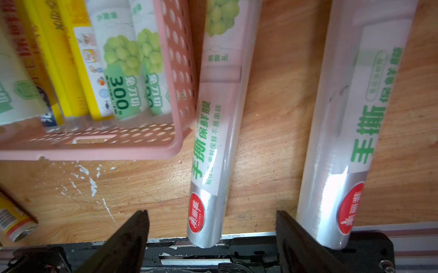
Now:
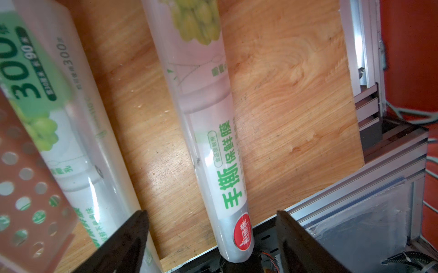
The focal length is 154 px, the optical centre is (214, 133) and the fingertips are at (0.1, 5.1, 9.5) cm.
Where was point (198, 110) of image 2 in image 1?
[378, 23]
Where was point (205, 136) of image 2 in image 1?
[372, 57]
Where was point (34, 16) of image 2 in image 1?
out of view
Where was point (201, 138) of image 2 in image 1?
[363, 60]
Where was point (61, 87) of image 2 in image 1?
out of view
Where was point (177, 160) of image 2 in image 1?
[286, 109]
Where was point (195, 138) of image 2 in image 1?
[356, 59]
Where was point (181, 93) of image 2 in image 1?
[367, 2]
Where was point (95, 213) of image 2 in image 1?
[220, 113]
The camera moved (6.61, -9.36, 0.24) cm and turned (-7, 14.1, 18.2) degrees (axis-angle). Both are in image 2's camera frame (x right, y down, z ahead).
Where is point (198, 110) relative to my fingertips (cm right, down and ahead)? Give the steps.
In image 1: (378, 23)
Lens distortion: small
Corrected for the turn = (378, 23) rotated by (7, -14.1, -18.2) degrees = (287, -23)
Disparity in y = -23 − 110 = -133 px
Pixels from centre = -23 − 133 = -156 px
Depth = (focal length × move down − pixels from centre × move ahead) / disparity = (154 × (-9.36) − (-156) × 0.24) / (-133) = (-1441.44 − (-37.44)) / (-133) = -1404 / (-133) = 10.6 cm
Right of the camera = (x − centre x) × depth / focal length = (198 − 214) × 10.6 / 154 = -1.1 cm
Down from the camera = (y − centre y) × depth / focal length = (110 − 133) × 10.6 / 154 = -1.6 cm
Offset = (right, down, depth) − fingertips = (-1.1, -1.6, 10.6) − (0.1, 5.1, 9.5) = (-1.2, -6.7, 1.1) cm
Between the fingers? no
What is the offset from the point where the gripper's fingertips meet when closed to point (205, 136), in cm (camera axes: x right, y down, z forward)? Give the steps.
In image 1: (372, 57)
Lens distortion: small
Corrected for the turn = (372, 57) rotated by (7, -14.1, -18.2) degrees = (289, 11)
Disparity in y = 11 − 136 = -125 px
Pixels from centre = 11 − 133 = -122 px
Depth = (focal length × move down − pixels from centre × move ahead) / disparity = (154 × (-9.36) − (-122) × 0.24) / (-125) = (-1441.44 − (-29.28)) / (-125) = -1412.16 / (-125) = 11.3 cm
Right of the camera = (x − centre x) × depth / focal length = (205 − 214) × 11.3 / 154 = -0.7 cm
Down from the camera = (y − centre y) × depth / focal length = (136 − 133) × 11.3 / 154 = 0.2 cm
Offset = (right, down, depth) − fingertips = (-0.7, 0.2, 11.3) − (0.1, 5.1, 9.5) = (-0.8, -4.9, 1.8) cm
Between the fingers? no
